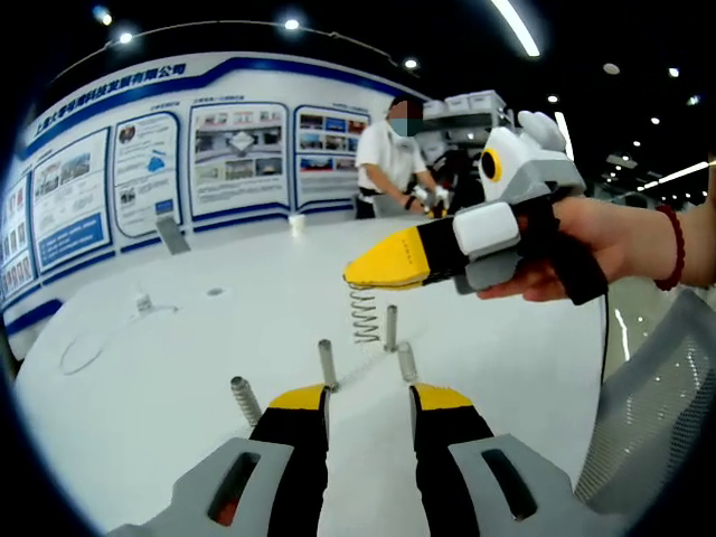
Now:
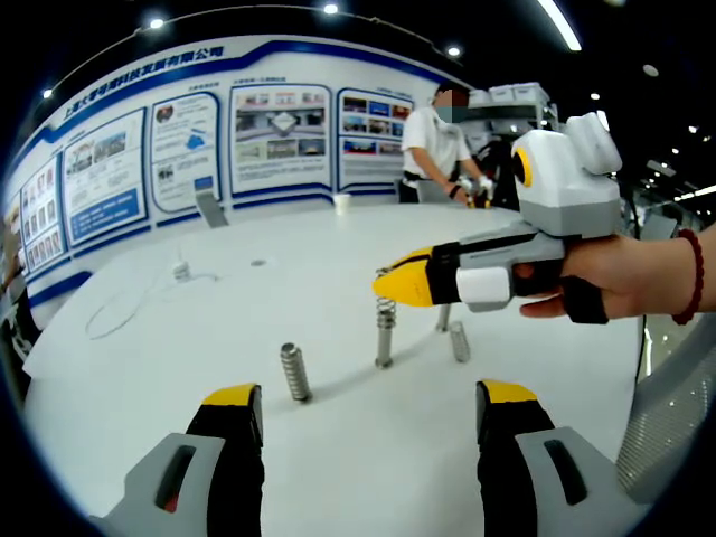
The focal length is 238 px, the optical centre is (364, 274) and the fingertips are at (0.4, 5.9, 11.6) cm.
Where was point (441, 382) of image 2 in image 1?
[388, 402]
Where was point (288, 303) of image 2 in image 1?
[242, 334]
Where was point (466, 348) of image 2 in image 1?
[413, 367]
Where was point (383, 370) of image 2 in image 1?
[331, 395]
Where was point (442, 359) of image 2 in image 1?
[390, 380]
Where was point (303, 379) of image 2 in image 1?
[256, 408]
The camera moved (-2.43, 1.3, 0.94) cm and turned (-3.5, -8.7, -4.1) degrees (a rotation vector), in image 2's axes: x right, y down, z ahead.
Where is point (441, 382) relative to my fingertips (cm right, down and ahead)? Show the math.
Same point in image 1: (388, 402)
Lens distortion: too large to triangulate
Depth by eye ≈ 18.9 cm
Right of the camera ≈ 6.9 cm
Down from the camera ≈ 9.6 cm
From the fingertips = (right, down, depth) − fingertips = (6.9, 9.6, 18.9) − (0.4, 5.9, 11.6) = (6.5, 3.7, 7.3) cm
Would closing now pinch that exact spot? no
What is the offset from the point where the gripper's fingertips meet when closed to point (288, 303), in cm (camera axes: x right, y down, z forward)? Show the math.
Same point in image 1: (242, 334)
Lens distortion: too large to triangulate
Depth by eye ≈ 31.7 cm
Right of the camera ≈ -10.6 cm
Down from the camera ≈ 4.1 cm
From the fingertips = (right, down, depth) − fingertips = (-10.6, 4.1, 31.7) − (0.4, 5.9, 11.6) = (-11.0, -1.8, 20.1) cm
Would closing now pinch that exact spot? no
